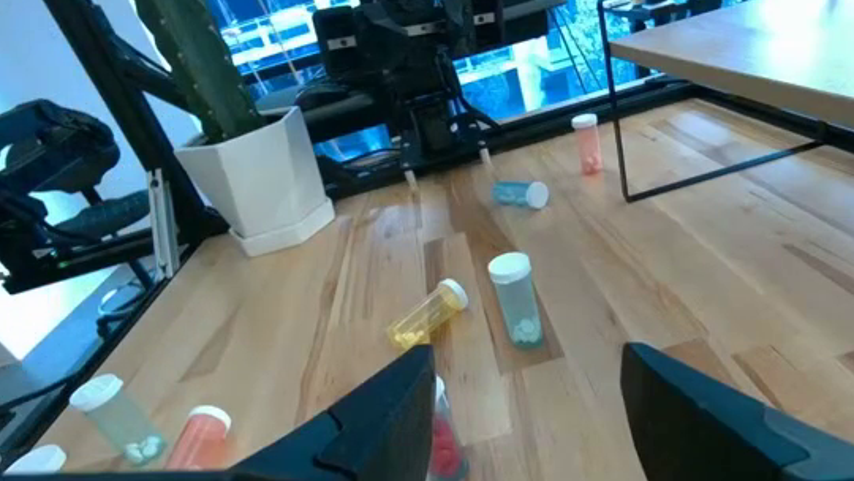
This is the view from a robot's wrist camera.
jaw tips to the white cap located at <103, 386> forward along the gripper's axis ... 17.8 cm
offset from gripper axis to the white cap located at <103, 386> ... Left by 25.4 cm / down by 12.2 cm
